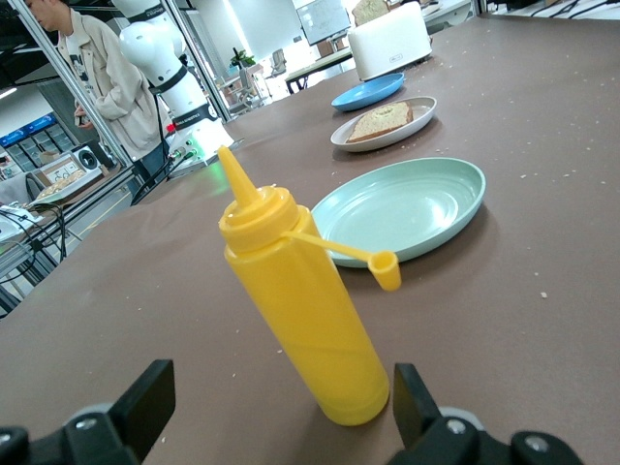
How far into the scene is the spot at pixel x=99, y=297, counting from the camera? ~56.5 centimetres
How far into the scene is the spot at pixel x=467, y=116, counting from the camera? ~60.5 centimetres
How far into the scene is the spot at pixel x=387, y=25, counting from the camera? ~108.8 centimetres
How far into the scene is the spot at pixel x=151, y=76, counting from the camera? ~103.0 centimetres
